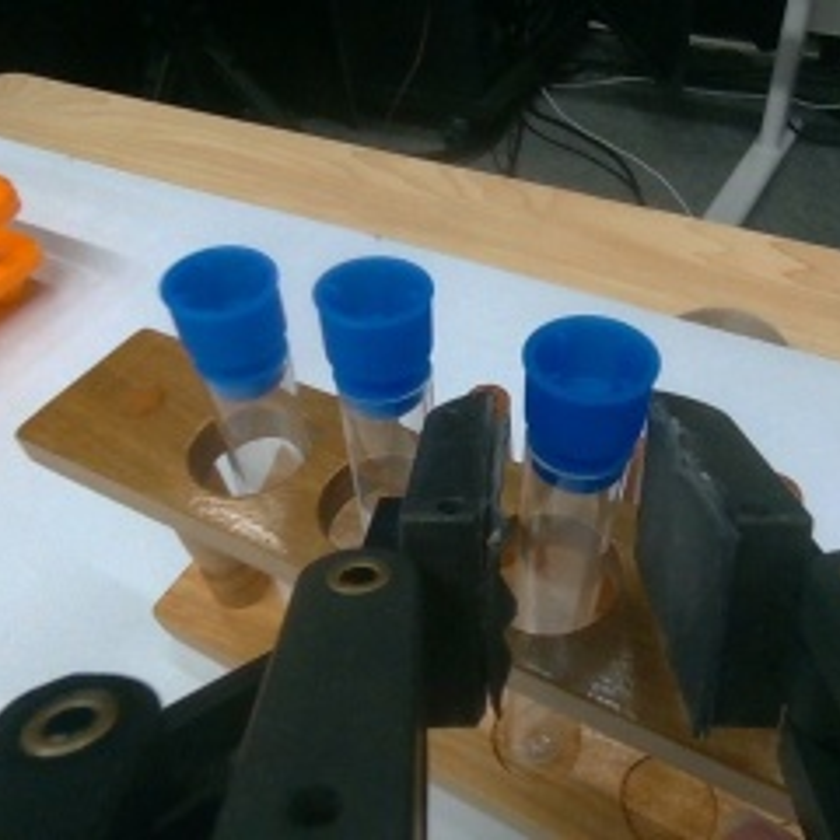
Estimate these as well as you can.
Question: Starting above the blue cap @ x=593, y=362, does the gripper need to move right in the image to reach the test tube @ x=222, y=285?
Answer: No.

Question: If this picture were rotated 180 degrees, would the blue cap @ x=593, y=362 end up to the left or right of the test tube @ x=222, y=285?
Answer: Left.

